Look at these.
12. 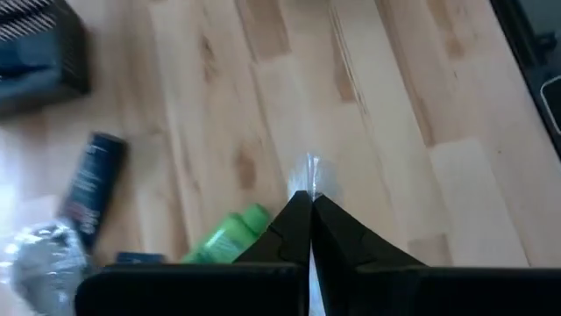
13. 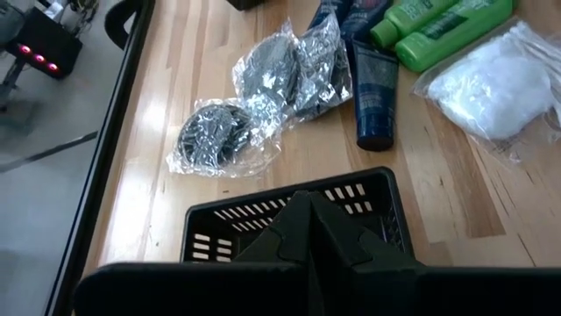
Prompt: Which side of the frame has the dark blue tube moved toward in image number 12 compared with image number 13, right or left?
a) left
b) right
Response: a) left

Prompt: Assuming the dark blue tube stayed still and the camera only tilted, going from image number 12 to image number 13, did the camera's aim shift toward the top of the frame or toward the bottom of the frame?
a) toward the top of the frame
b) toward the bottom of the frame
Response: b) toward the bottom of the frame

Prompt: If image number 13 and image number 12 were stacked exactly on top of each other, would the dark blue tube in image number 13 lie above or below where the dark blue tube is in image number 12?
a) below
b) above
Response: b) above

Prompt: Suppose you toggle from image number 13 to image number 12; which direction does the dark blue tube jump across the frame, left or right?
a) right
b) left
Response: b) left

